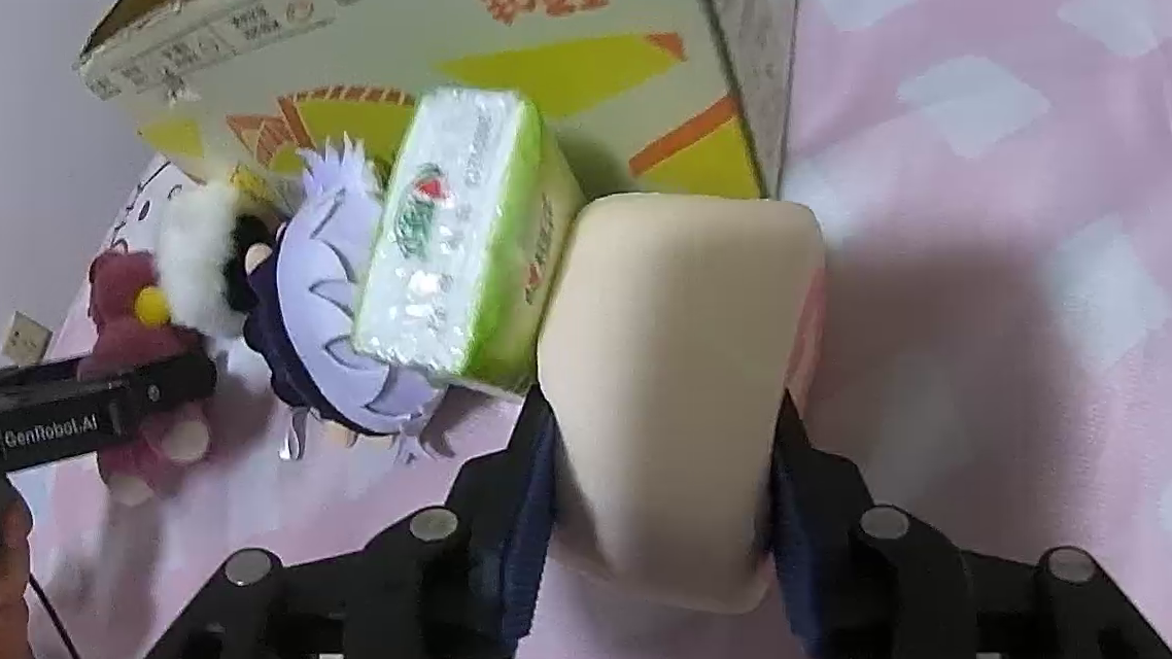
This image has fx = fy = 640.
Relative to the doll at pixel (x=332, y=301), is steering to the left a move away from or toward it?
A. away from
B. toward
B

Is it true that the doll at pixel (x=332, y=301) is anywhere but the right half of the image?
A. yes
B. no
A

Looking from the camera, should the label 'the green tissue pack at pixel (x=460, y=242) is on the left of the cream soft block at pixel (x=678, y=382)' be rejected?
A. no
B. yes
A

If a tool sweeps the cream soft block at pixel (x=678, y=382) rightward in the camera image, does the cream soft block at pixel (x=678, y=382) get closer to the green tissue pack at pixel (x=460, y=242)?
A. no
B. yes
A

